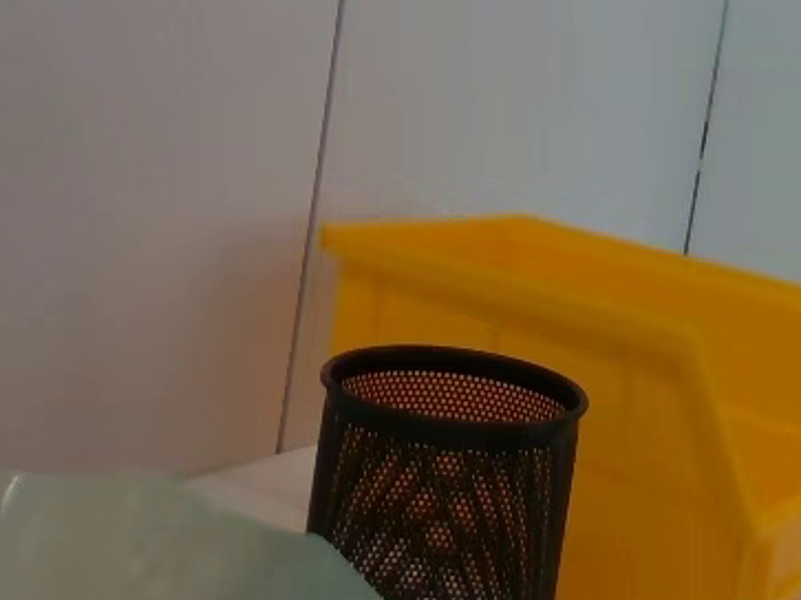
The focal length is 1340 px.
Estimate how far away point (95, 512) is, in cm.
41.9
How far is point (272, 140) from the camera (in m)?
0.59
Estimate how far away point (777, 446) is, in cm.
57.9
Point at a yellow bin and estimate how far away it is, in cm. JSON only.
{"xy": [654, 424], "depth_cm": 47.4}
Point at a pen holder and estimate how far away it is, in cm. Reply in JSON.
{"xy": [446, 490], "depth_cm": 38.3}
